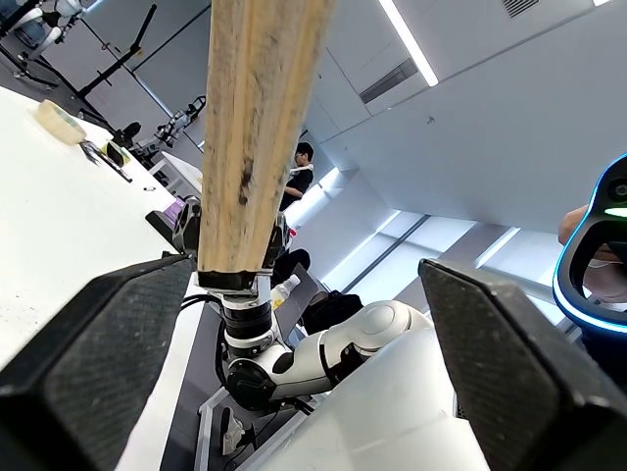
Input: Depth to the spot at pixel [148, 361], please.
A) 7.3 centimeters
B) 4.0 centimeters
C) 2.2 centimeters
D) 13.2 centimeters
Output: A
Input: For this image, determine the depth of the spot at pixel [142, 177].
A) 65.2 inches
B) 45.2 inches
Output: B
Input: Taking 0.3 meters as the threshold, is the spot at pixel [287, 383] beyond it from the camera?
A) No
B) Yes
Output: B
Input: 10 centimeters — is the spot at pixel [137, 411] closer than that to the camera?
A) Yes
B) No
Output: A
